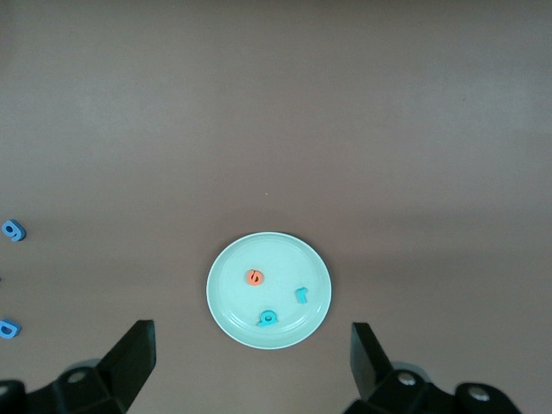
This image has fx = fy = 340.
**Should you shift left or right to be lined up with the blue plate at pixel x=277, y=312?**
Right

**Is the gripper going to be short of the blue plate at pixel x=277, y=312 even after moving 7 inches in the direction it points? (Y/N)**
Y

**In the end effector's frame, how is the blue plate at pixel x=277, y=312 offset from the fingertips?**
Right by 0.5 inches, down by 6.3 inches and forward by 14.8 inches

